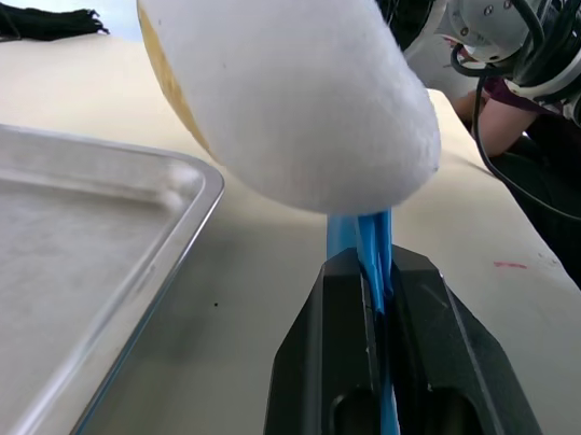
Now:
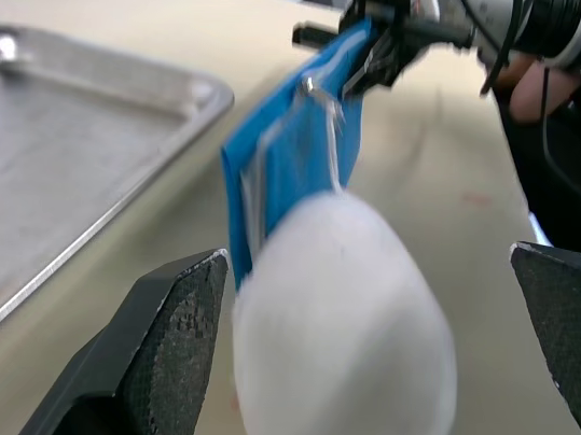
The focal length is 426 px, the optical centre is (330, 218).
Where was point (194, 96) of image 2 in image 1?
[175, 183]
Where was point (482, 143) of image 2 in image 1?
[486, 198]
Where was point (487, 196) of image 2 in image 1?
[516, 260]
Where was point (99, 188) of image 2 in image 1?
[78, 323]
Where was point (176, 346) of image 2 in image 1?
on the gripper
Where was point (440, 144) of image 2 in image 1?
[446, 205]
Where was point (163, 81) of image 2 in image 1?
[135, 168]
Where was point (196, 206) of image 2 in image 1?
[208, 330]
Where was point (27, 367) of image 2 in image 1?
out of view
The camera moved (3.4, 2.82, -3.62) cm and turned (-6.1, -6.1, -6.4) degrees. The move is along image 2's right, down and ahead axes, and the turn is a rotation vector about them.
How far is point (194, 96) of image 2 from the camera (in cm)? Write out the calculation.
In image 1: (175, 183)
Lens distortion: small
With the camera's turn undone = (175, 183) rotated by (6.1, 6.1, 6.4) degrees = (230, 124)
Disparity in x = 230 - 194 = 36 px
Pixels from centre = 230 - 330 = -100 px
Depth = (focal length * move right - pixels from centre * move ahead) / disparity = (426 * 3.4 - (-100) * (-3.62)) / 36 = (1448.4 - 362) / 36 = 1086.4 / 36 = 30.2 cm
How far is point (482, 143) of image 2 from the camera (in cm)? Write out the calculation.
In image 1: (486, 198)
Lens distortion: small
With the camera's turn undone = (486, 198) rotated by (6.1, 6.1, 6.4) degrees = (545, 171)
Disparity in x = 545 - 482 = 63 px
Pixels from centre = 545 - 330 = 215 px
Depth = (focal length * move right - pixels from centre * move ahead) / disparity = (426 * 3.4 - 215 * (-3.62)) / 63 = (1448.4 - (-778.3)) / 63 = 2226.7 / 63 = 35.3 cm
